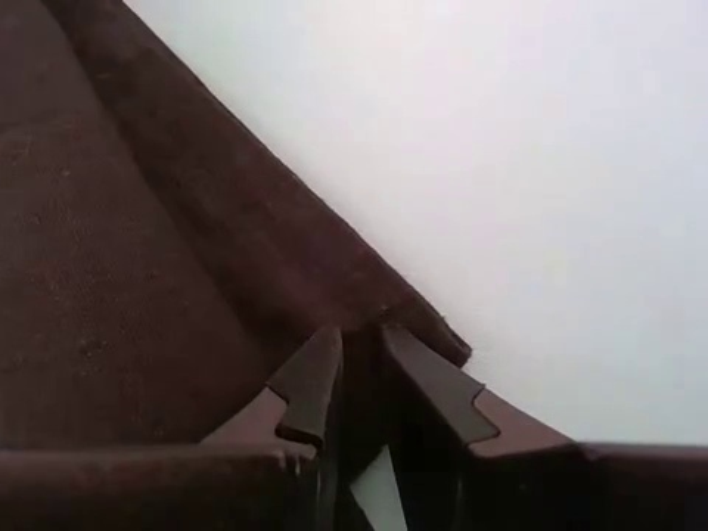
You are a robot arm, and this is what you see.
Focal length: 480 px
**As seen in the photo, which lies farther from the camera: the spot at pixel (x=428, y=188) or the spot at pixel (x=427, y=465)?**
The spot at pixel (x=428, y=188).

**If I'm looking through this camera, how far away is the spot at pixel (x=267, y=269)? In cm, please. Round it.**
11 centimetres.

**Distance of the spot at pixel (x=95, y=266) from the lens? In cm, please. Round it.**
11 centimetres.

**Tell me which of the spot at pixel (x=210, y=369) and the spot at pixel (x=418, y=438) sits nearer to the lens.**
The spot at pixel (x=418, y=438).

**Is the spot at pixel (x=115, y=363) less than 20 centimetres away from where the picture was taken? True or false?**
True.

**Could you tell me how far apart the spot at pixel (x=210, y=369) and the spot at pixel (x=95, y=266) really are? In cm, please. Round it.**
4 centimetres.

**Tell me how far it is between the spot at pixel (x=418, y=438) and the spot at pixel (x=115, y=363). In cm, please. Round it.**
7 centimetres.

